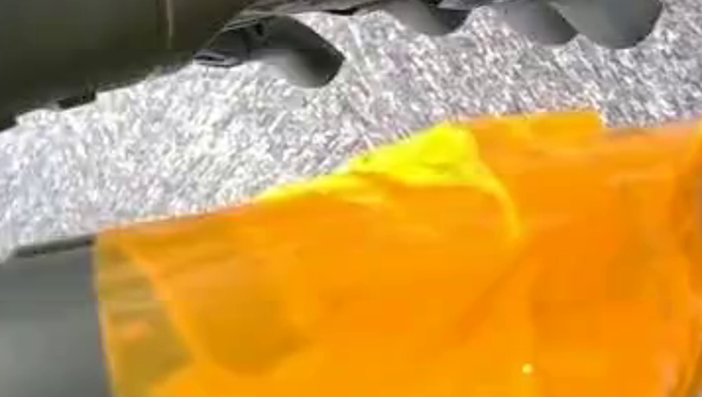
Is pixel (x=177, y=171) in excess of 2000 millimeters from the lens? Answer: Nope.
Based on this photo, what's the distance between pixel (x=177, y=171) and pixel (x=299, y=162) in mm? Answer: About 143 millimeters.
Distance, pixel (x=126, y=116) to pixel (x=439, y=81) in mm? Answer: About 341 millimeters.
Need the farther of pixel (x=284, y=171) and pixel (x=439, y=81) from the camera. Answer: Pixel (x=284, y=171).
